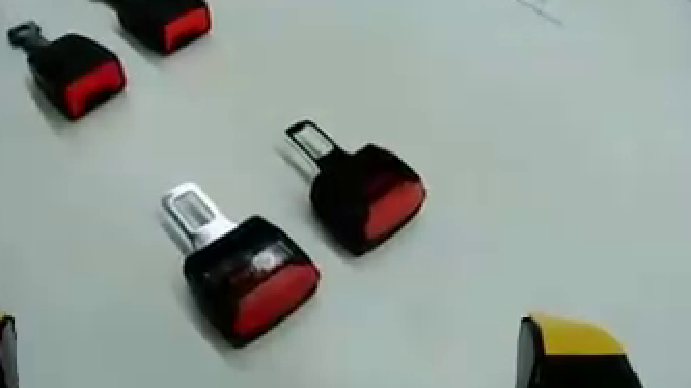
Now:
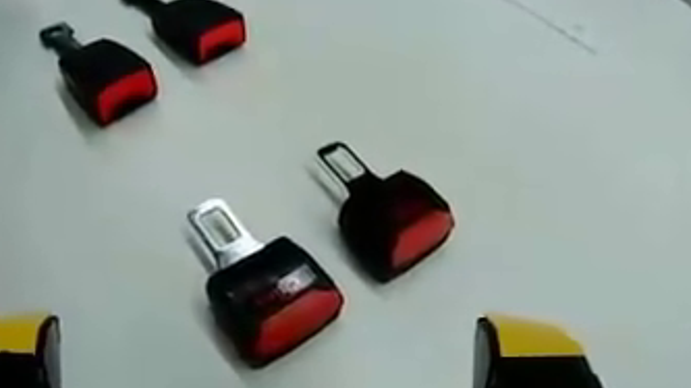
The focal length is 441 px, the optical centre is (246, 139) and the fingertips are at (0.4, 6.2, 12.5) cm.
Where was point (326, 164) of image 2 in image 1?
[295, 143]
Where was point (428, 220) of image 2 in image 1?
[399, 192]
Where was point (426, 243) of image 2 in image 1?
[399, 215]
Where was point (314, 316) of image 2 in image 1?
[291, 292]
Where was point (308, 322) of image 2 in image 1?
[285, 299]
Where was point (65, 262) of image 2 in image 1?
[41, 256]
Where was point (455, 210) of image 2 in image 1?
[425, 181]
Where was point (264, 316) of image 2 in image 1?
[240, 295]
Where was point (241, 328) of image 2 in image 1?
[219, 308]
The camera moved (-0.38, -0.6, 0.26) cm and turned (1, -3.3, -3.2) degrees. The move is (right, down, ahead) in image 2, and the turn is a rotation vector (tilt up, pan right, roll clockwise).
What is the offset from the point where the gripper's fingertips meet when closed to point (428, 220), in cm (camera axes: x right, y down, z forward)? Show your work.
Match in image 1: (399, 192)
Lens distortion: too large to triangulate
Depth by eye ≈ 22.0 cm
Right of the camera ≈ 9.8 cm
Down from the camera ≈ 4.4 cm
Offset = (right, down, depth) - fingertips = (9.8, 4.4, 22.0) - (0.4, 6.2, 12.5) = (9.4, -1.8, 9.5) cm
Between the fingers? no
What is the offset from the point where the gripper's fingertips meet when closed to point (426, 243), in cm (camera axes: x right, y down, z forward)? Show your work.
Match in image 1: (399, 215)
Lens distortion: too large to triangulate
Depth by eye ≈ 22.3 cm
Right of the camera ≈ 9.9 cm
Down from the camera ≈ 5.7 cm
Offset = (right, down, depth) - fingertips = (9.9, 5.7, 22.3) - (0.4, 6.2, 12.5) = (9.5, -0.5, 9.8) cm
Between the fingers? no
